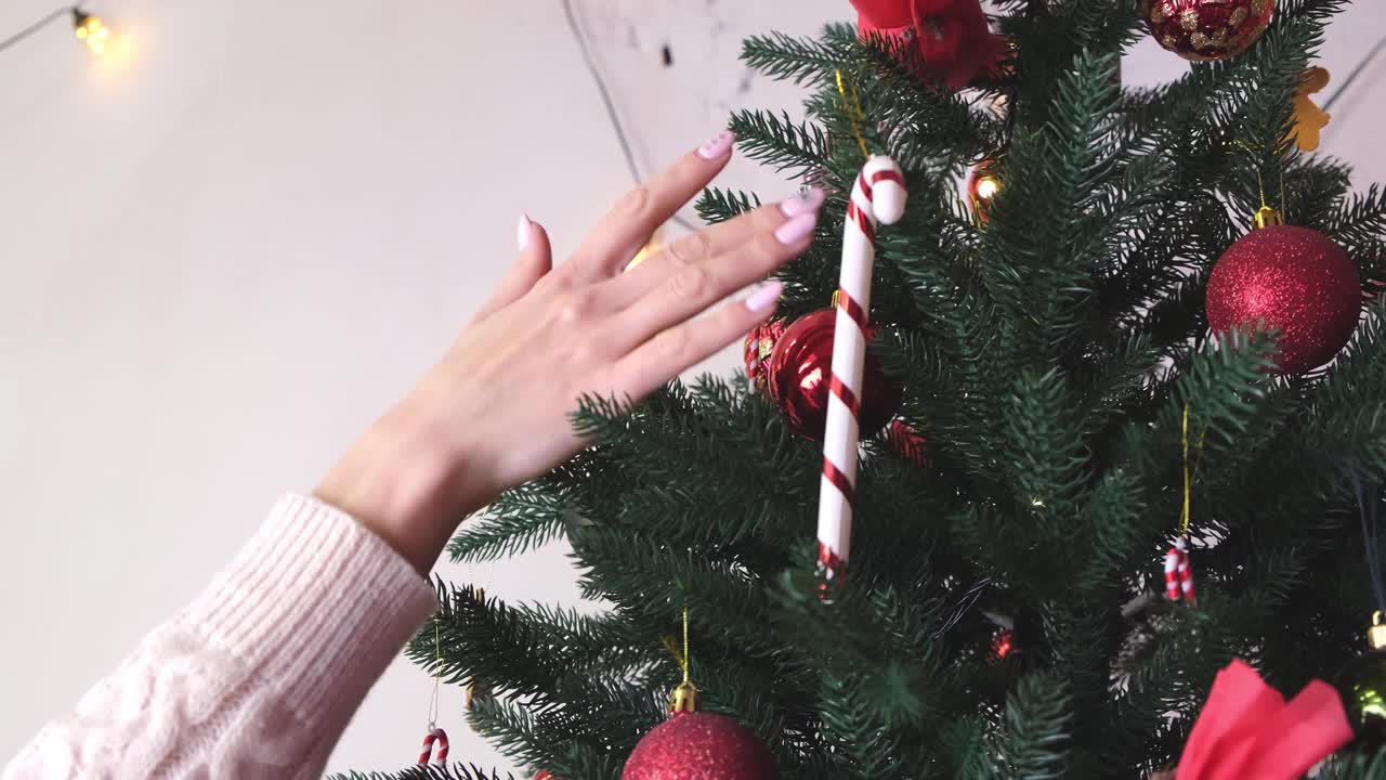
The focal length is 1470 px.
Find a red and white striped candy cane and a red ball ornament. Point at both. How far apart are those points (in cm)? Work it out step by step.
Red and white striped candy cane: at (851, 359), depth ≈ 52.5 cm
Red ball ornament: at (1288, 293), depth ≈ 56.3 cm
Difference in the image plane ≈ 17.4 cm
Depth difference = 56.3 - 52.5 = 3.8 cm
Straight-line distance = √(difference in the image plane² + depth difference²) = √(17.4² + 3.8²) = 17.8 cm
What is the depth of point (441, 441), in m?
0.588
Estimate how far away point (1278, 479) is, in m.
0.548
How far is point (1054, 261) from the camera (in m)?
0.556
